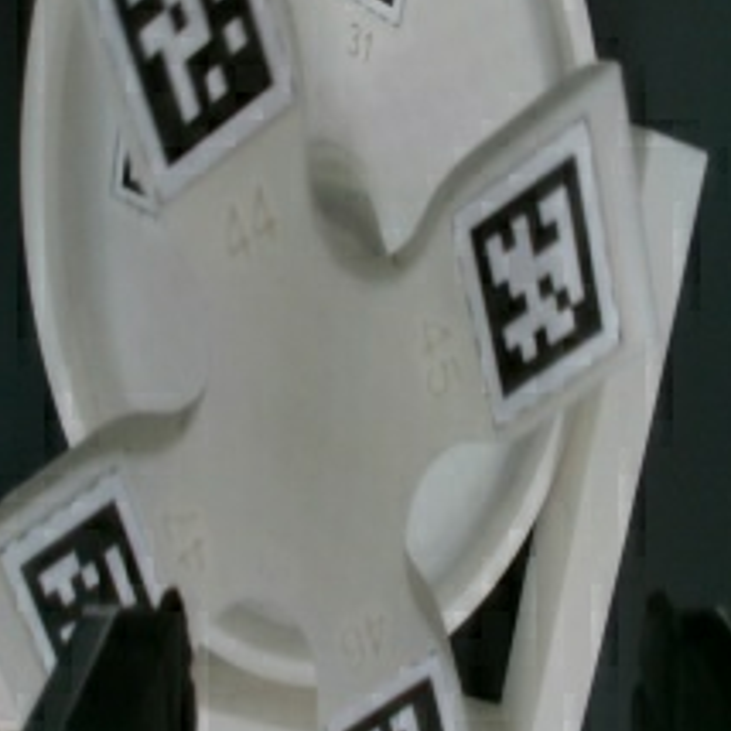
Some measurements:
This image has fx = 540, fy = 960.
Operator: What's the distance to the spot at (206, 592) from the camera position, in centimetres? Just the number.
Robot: 10.4
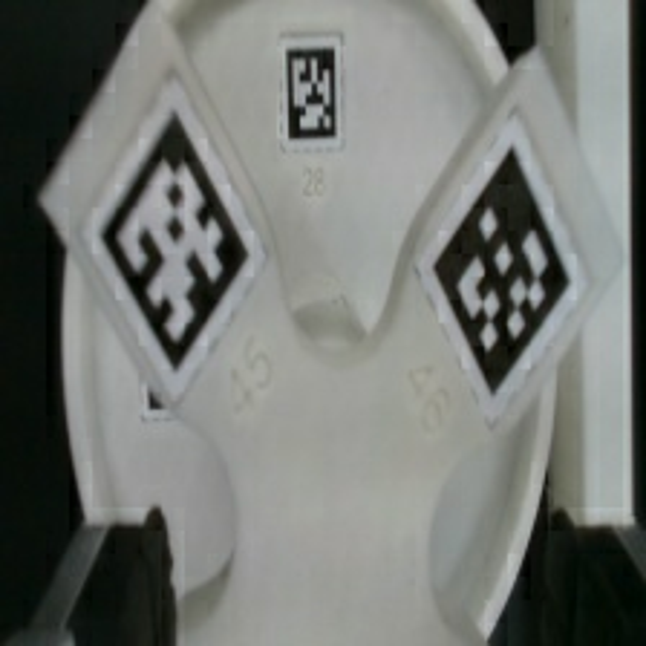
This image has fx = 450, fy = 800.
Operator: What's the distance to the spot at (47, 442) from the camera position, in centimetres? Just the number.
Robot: 19.7
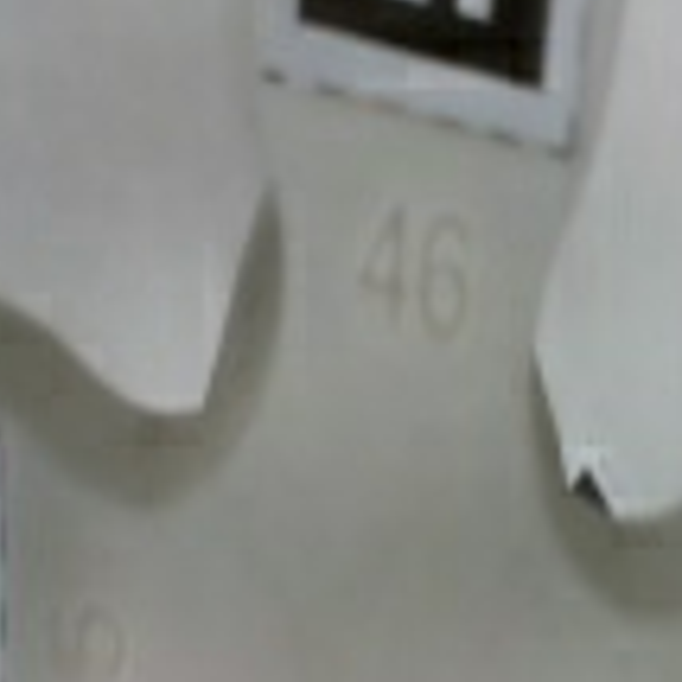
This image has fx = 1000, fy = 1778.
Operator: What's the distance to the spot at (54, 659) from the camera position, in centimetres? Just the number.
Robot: 9.3
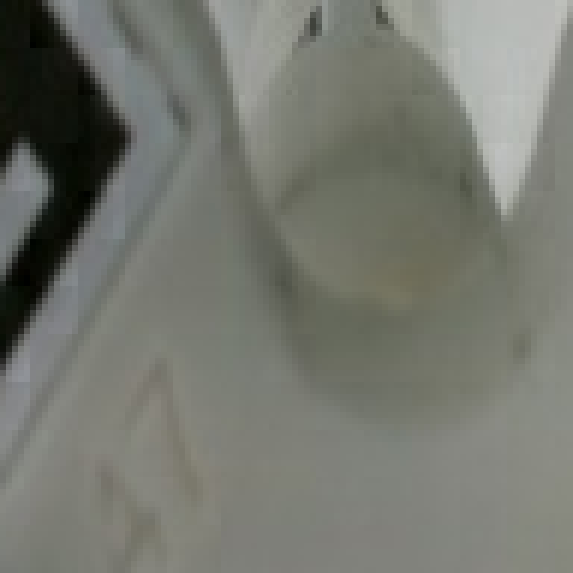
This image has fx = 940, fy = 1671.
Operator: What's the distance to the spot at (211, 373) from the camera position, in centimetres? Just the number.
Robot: 6.6
